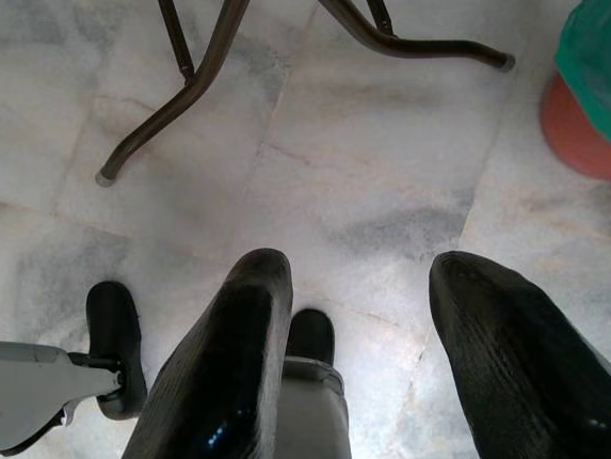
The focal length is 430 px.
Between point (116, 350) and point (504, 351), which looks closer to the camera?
point (504, 351)

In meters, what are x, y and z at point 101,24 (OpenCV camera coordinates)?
(-0.335, -0.338, 0.704)

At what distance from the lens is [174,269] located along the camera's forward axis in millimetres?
647

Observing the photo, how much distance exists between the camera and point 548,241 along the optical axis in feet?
2.10

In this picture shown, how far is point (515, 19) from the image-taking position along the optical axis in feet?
2.25

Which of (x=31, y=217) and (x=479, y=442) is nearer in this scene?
(x=479, y=442)

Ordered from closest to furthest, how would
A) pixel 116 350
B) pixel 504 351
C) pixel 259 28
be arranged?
1. pixel 504 351
2. pixel 116 350
3. pixel 259 28

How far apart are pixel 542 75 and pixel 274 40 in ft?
1.37

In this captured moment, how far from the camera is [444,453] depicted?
0.60 m

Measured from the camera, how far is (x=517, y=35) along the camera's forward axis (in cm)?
68.2

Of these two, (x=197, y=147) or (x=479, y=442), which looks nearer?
(x=479, y=442)

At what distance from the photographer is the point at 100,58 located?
2.282 feet

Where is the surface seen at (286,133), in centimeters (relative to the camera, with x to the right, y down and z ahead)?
(-2.9, -14.7, 66.7)

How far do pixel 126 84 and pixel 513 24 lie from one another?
62.1cm

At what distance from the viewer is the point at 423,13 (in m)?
0.69

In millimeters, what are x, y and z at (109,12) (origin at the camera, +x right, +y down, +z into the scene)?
(-324, -358, 706)

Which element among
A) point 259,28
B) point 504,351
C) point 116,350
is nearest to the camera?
point 504,351

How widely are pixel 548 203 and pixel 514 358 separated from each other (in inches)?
26.51

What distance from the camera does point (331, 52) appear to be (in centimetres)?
68.1

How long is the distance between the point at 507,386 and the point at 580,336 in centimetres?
1.3

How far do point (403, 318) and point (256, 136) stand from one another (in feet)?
1.16

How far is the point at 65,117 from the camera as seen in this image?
2.243 ft

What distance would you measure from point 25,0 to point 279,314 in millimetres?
884
